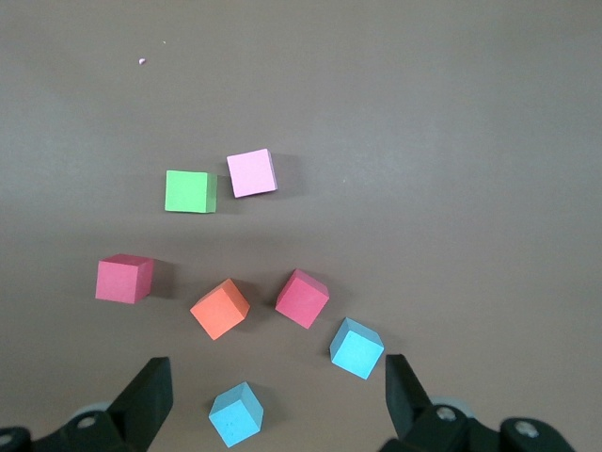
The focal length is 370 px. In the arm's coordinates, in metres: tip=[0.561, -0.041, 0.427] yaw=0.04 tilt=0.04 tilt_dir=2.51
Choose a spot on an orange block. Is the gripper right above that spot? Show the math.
Orange block: pixel (222, 308)
Going straight down, the gripper lands at: (303, 240)
Gap right in the picture ≈ -0.120 m
Gap up in the picture ≈ -0.092 m
Picture right, in the arm's axes = (cos(yaw), sin(yaw)) = (cos(0.04), sin(0.04)) = (0.999, 0.040)
Picture up, in the arm's axes = (-sin(yaw), cos(yaw)) = (-0.040, 0.999)
Move = gap right * picture right + gap up * picture up = -0.120 * (0.999, 0.040) + (-0.092) * (-0.040, 0.999) = (-0.116, -0.097) m
Target = tip + move = (0.561, -0.041) + (-0.116, -0.097) = (0.445, -0.138) m
Distance to move = sqrt((-0.116)^2 + (-0.097)^2) = 0.151 m
Lined up (within 0.02 m)? 0.151 >= 0.02, so no
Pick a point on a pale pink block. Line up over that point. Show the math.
Pale pink block: pixel (251, 169)
Going straight down, the gripper lands at: (303, 240)
Gap right in the picture ≈ -0.069 m
Gap up in the picture ≈ 0.112 m
Picture right, in the arm's axes = (cos(yaw), sin(yaw)) = (cos(0.04), sin(0.04)) = (0.999, 0.040)
Picture up, in the arm's axes = (-sin(yaw), cos(yaw)) = (-0.040, 0.999)
Move = gap right * picture right + gap up * picture up = -0.069 * (0.999, 0.040) + 0.112 * (-0.040, 0.999) = (-0.073, 0.109) m
Target = tip + move = (0.561, -0.041) + (-0.073, 0.109) = (0.488, 0.068) m
Distance to move = sqrt((-0.073)^2 + 0.109^2) = 0.131 m
Already lined up (within 0.02 m)? 0.131 >= 0.02, so no
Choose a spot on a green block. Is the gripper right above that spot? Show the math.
Green block: pixel (191, 192)
Going straight down, the gripper lands at: (303, 240)
Gap right in the picture ≈ -0.157 m
Gap up in the picture ≈ 0.080 m
Picture right, in the arm's axes = (cos(yaw), sin(yaw)) = (cos(0.04), sin(0.04)) = (0.999, 0.040)
Picture up, in the arm's axes = (-sin(yaw), cos(yaw)) = (-0.040, 0.999)
Move = gap right * picture right + gap up * picture up = -0.157 * (0.999, 0.040) + 0.080 * (-0.040, 0.999) = (-0.160, 0.074) m
Target = tip + move = (0.561, -0.041) + (-0.160, 0.074) = (0.401, 0.033) m
Distance to move = sqrt((-0.160)^2 + 0.074^2) = 0.176 m
Lined up (within 0.02 m)? 0.176 >= 0.02, so no
